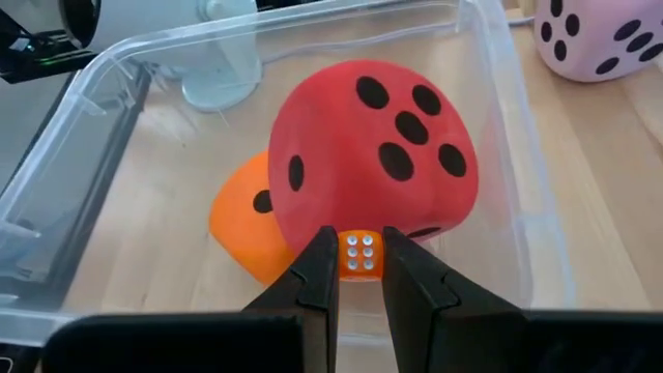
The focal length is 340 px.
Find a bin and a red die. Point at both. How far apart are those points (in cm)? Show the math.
Bin: at (93, 113), depth ~ 22.1 cm
Red die: at (373, 155), depth ~ 13.2 cm
Difference in the image plane ~ 17.6 cm
Depth difference = 22.1 - 13.2 = 8.9 cm
Distance = sqrt(difference in the image plane**2 + depth difference**2) = sqrt(17.6**2 + 8.9**2) = 19.7 cm
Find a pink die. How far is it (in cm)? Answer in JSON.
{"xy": [596, 36], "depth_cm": 25.6}
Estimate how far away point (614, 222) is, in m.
0.24
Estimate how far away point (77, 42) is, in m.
0.29
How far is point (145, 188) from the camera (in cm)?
37.1
